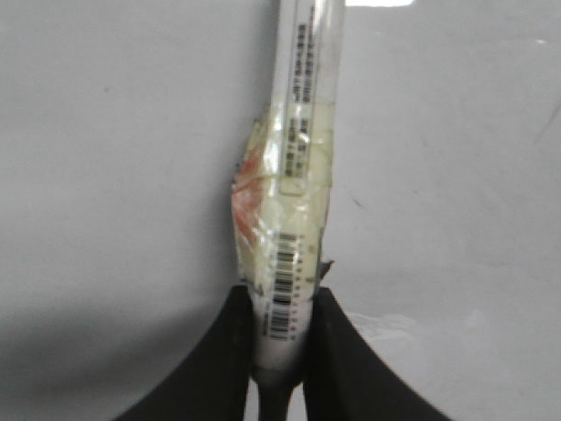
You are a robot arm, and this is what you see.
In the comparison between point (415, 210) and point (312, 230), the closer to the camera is point (312, 230).
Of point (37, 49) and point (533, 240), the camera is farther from point (533, 240).
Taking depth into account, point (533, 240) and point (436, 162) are five centimetres apart.
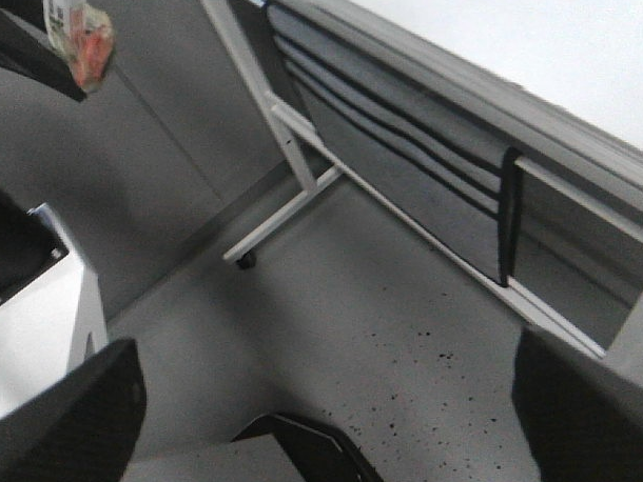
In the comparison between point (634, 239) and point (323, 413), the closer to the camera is point (634, 239).
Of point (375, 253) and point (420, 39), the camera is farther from point (375, 253).
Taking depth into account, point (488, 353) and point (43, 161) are ninety-two centimetres apart.
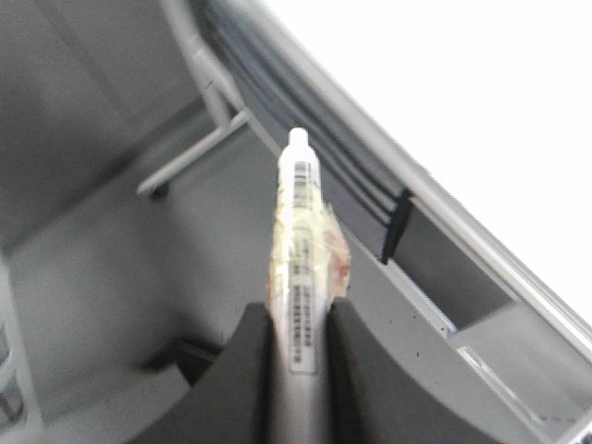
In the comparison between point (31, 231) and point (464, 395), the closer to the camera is point (464, 395).
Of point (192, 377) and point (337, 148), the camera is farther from point (192, 377).
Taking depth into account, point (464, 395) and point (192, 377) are sixty centimetres apart.
